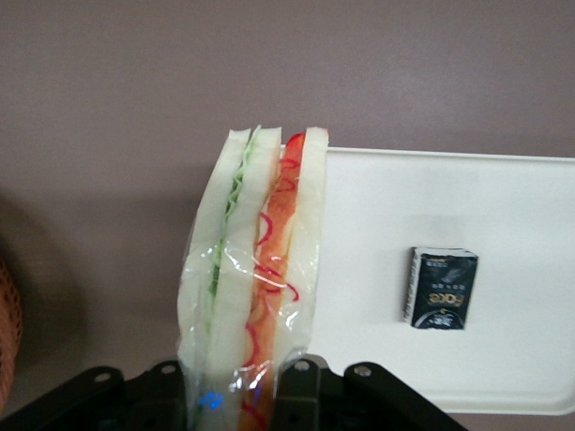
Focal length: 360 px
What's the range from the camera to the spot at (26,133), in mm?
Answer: About 331 mm.
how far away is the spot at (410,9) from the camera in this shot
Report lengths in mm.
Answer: It's 314 mm away.
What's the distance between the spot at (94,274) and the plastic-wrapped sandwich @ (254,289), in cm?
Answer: My estimate is 29.7 cm.
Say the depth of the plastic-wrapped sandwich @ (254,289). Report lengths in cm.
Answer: About 12.2 cm.
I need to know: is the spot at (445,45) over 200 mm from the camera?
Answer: Yes
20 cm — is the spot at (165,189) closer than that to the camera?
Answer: No
